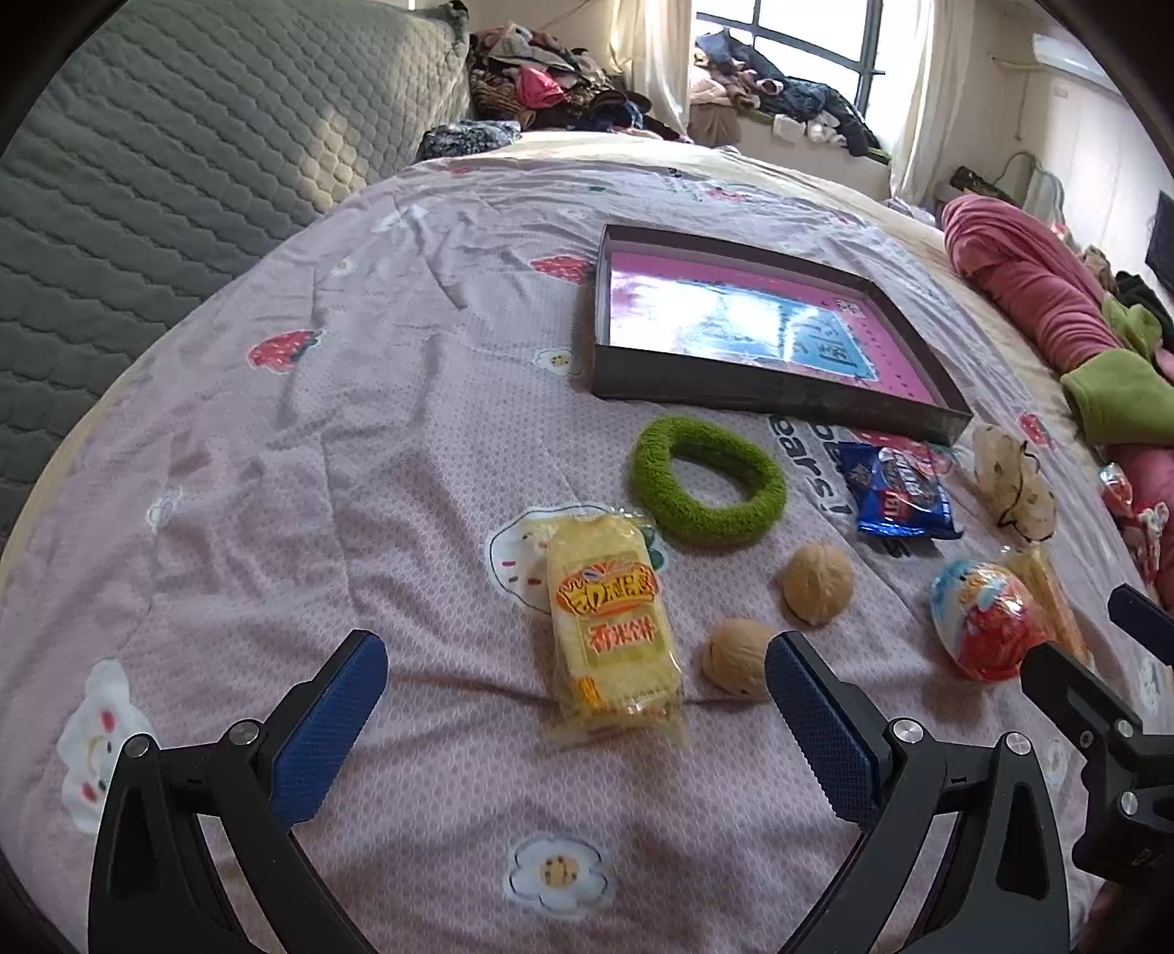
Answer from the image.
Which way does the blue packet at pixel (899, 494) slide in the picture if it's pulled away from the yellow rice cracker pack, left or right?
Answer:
right
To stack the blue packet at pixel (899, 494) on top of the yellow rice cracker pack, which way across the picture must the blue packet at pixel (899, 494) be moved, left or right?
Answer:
left
